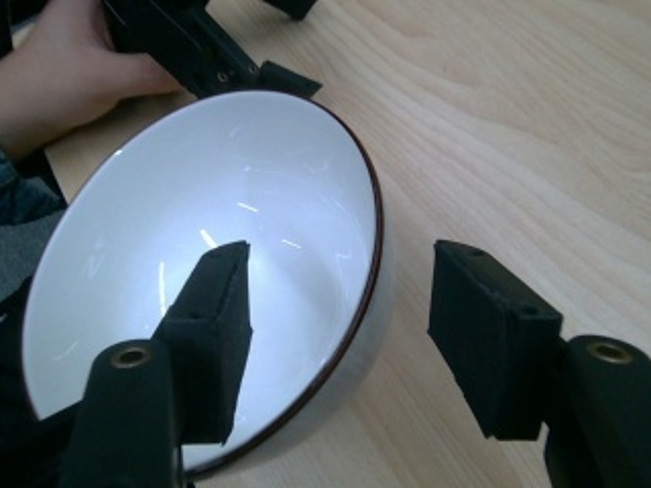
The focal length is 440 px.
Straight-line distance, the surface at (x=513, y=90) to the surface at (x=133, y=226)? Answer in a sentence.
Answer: The distance from the surface at (x=513, y=90) to the surface at (x=133, y=226) is 0.235 m.
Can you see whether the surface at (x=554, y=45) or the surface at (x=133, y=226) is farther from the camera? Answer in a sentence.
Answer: Between the surface at (x=554, y=45) and the surface at (x=133, y=226), the greater distance from the camera belongs to the surface at (x=554, y=45).
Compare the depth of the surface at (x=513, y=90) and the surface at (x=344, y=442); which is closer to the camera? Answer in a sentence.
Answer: Between the surface at (x=344, y=442) and the surface at (x=513, y=90), the nearer to the camera turns out to be the surface at (x=344, y=442).
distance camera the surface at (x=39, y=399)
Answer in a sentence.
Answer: Measured from the camera, the surface at (x=39, y=399) is 0.159 m away.
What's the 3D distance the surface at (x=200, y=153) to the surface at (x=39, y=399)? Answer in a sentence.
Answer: Going straight from the surface at (x=200, y=153) to the surface at (x=39, y=399) covers 0.118 m.
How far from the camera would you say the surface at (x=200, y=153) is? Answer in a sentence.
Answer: The distance between the lens and the surface at (x=200, y=153) is 0.199 m.
